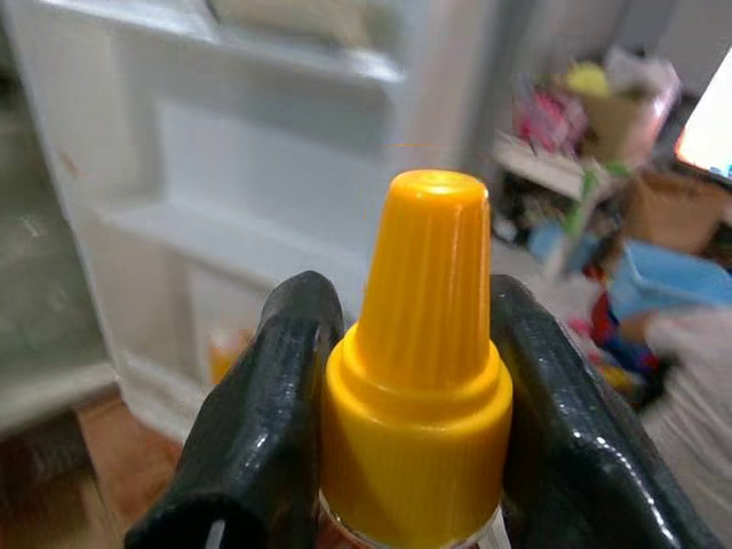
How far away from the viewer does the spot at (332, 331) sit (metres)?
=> Approximately 0.078 metres.
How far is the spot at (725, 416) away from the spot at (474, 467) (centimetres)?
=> Approximately 95.6 centimetres.
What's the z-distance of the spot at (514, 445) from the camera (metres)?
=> Approximately 0.070 metres.
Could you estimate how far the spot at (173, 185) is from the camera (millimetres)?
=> Approximately 543 millimetres.
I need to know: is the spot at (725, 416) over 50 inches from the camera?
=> No.
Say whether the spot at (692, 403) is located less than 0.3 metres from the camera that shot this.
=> No.
